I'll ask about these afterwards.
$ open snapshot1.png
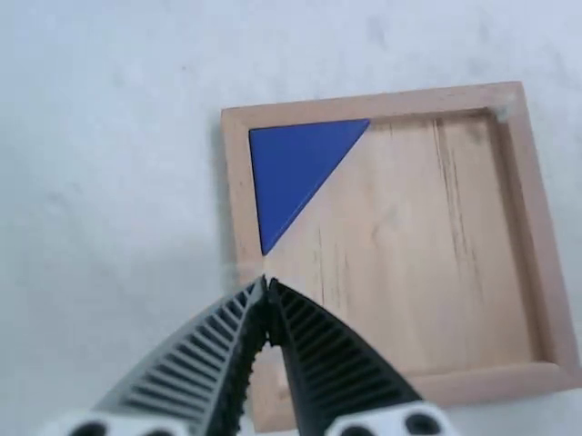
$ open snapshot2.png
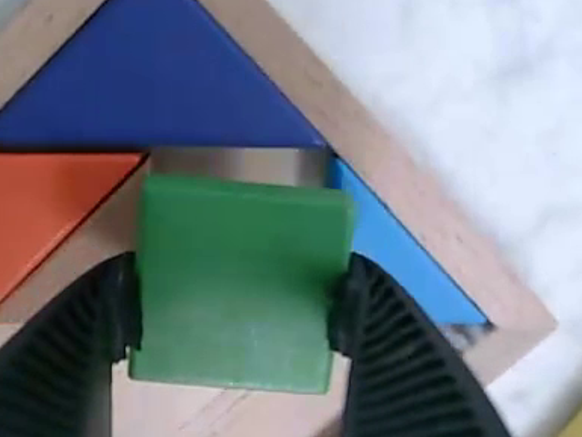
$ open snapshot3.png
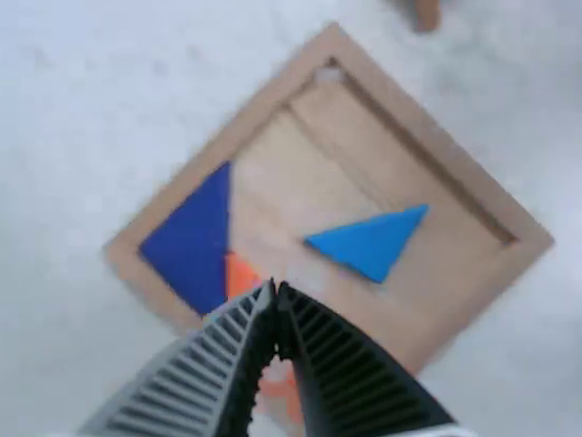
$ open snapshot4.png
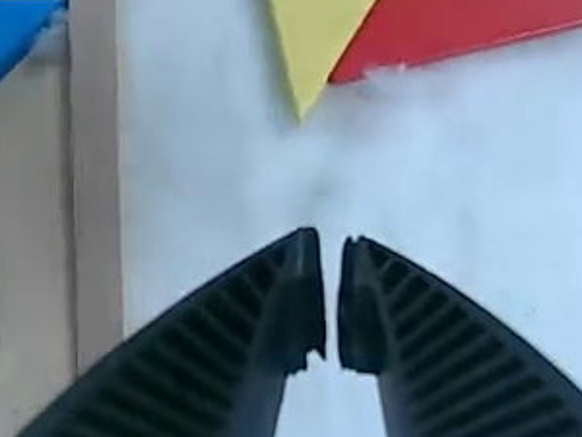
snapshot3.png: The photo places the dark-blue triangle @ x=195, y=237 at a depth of 6.9 inches.
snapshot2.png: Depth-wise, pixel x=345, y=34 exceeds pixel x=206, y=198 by 1.1 inches.
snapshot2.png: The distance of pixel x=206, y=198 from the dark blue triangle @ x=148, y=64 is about 1.3 inches.
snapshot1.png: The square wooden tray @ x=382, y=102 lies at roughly 6.0 inches from the camera.
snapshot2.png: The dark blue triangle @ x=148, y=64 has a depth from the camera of 5.2 inches.
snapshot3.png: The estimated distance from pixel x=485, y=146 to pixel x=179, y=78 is 4.3 inches.
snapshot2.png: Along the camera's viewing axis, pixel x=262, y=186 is 4.9 inches out.
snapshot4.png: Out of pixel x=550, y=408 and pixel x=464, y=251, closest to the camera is pixel x=550, y=408.
